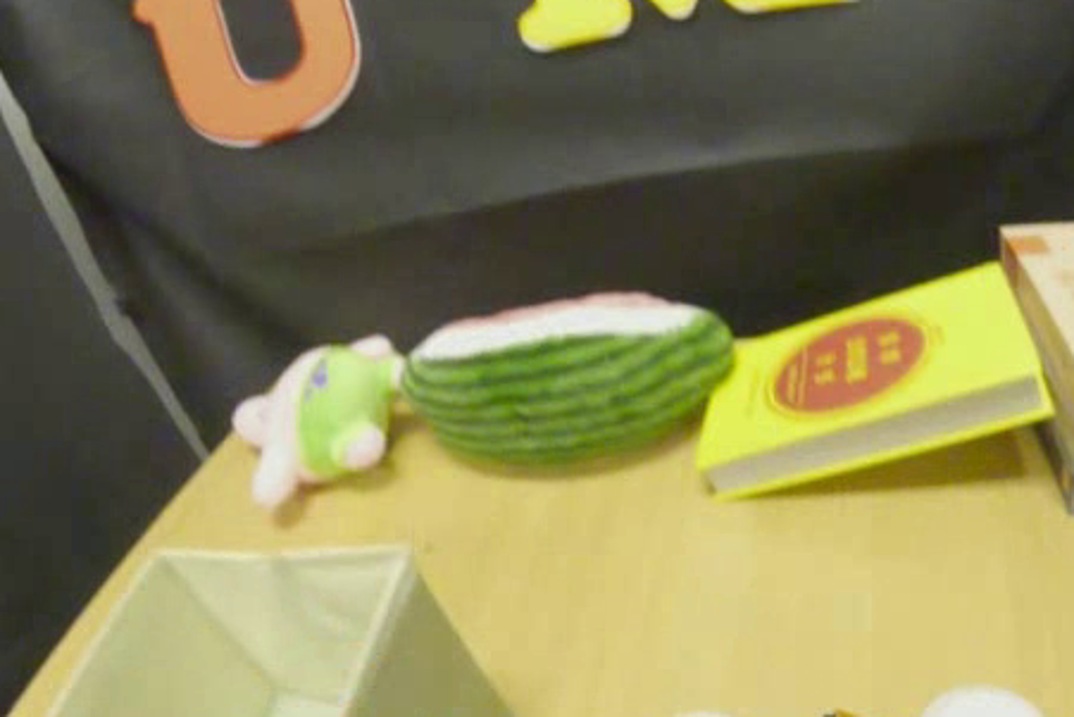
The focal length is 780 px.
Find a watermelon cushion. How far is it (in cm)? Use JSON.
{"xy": [567, 375], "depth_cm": 62.2}
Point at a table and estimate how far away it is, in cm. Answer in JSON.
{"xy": [748, 615], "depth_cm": 51.8}
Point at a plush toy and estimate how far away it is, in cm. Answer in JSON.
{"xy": [320, 415], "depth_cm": 71.2}
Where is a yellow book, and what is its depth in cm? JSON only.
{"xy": [872, 379], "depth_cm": 57.2}
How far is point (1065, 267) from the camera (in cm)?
56.4
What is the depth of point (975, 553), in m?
0.51
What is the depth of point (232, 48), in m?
0.77
